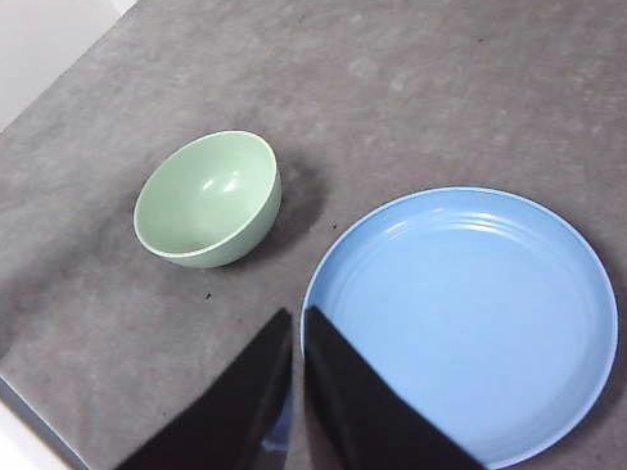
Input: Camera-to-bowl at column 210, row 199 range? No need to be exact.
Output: around 558 millimetres
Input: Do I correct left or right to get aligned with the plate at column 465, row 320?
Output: right
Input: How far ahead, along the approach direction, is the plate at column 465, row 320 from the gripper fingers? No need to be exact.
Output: around 227 millimetres
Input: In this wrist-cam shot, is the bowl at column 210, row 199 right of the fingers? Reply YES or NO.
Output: NO
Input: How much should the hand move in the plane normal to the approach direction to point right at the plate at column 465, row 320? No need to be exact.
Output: right 114 millimetres and down 152 millimetres
